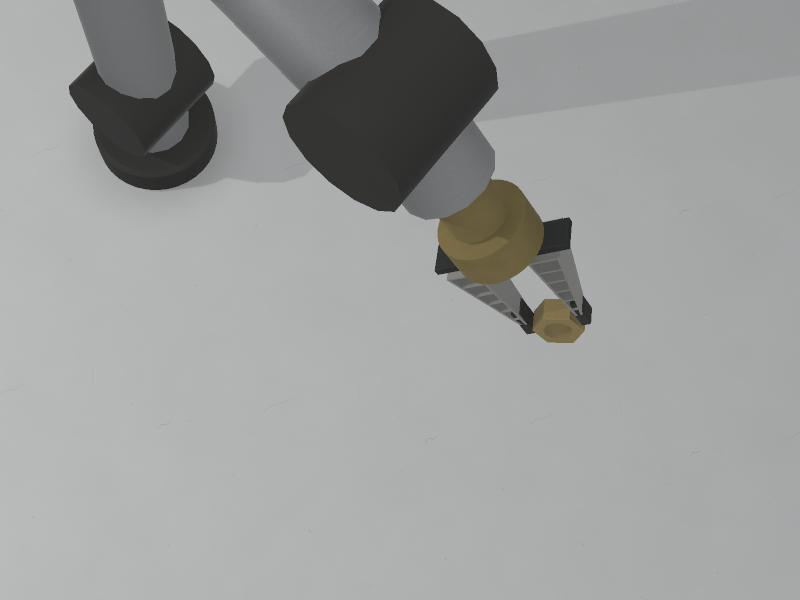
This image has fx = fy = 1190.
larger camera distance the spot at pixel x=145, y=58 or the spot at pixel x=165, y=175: The spot at pixel x=165, y=175.
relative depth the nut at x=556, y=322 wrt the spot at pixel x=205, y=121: -0.265 m.
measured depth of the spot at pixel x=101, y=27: 0.893 m.
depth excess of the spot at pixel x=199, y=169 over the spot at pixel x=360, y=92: 0.476 m.
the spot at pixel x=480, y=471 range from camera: 1.041 m.
